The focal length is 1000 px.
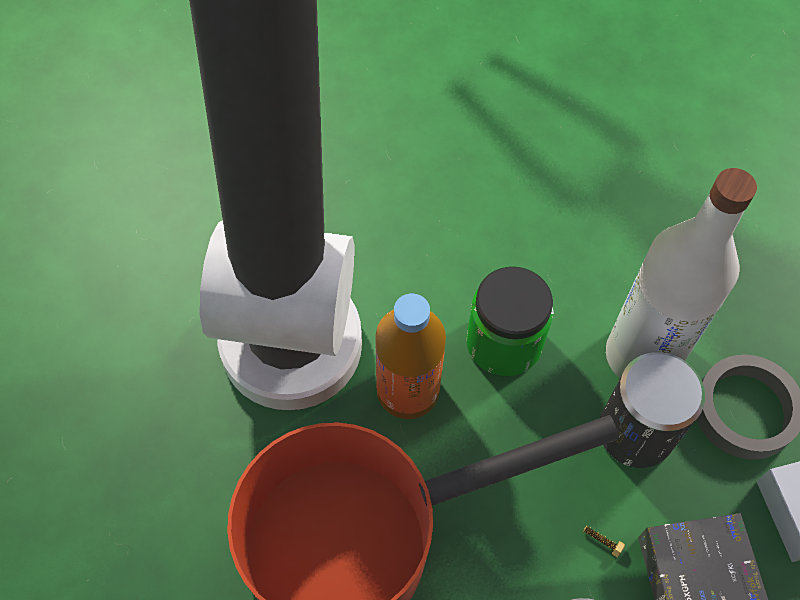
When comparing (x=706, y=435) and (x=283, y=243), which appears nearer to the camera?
(x=283, y=243)

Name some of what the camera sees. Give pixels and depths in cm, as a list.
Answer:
- bottle (409,358): 85.4 cm

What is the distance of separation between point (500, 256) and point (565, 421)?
0.632 ft

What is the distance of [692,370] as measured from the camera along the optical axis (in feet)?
2.871

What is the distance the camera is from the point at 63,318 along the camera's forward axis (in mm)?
1014

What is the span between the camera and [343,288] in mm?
876

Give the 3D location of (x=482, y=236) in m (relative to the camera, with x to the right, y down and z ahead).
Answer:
(0.088, -0.068, 1.065)

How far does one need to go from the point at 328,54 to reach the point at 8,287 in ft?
1.472

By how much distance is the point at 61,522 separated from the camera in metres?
0.917

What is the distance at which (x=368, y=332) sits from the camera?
101.0 cm

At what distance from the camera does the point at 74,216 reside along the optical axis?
1.070 meters

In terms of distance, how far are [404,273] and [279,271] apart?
25.3cm

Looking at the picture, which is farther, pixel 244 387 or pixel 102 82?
pixel 102 82

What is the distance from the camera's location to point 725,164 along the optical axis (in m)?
1.112

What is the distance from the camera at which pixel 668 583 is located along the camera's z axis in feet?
2.828

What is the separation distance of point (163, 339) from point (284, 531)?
0.774 feet

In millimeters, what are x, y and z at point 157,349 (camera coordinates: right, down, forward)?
(-243, 50, 999)

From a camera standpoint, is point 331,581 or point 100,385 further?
point 100,385
